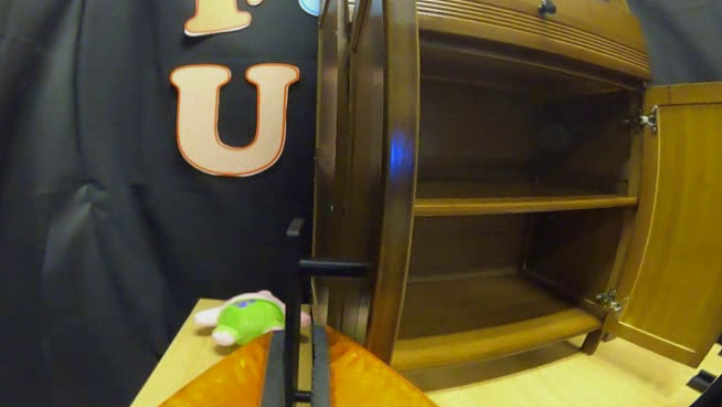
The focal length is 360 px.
The green plush toy @ 244,317 sits 636 millimetres from the camera.
The photo places the surface at 183,71 at a depth of 771 millimetres.
Measured point to point, the surface at 406,170 and the green plush toy @ 244,317 are 623 millimetres apart.
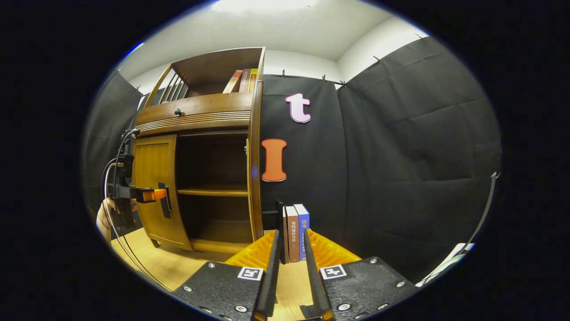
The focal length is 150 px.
The surface at 291,61 sits 1496 millimetres from the camera.
The photo places the surface at 397,99 at a depth of 569 millimetres.
Measured point to point, the surface at 394,135 and the surface at 291,61 are 1747 millimetres apart.
